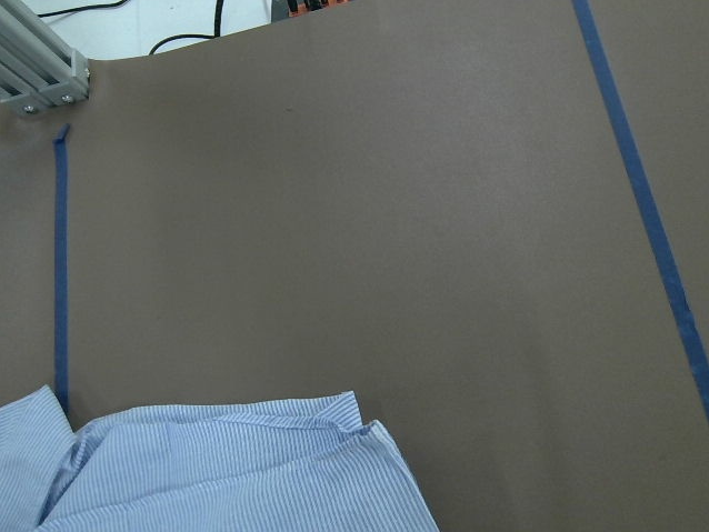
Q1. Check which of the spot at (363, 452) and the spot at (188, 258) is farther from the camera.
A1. The spot at (188, 258).

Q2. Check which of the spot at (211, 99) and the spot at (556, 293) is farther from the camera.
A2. The spot at (211, 99).

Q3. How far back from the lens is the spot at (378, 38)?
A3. About 381 mm.

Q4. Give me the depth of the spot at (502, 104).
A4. About 351 mm.

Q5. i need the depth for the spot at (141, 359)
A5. About 348 mm.

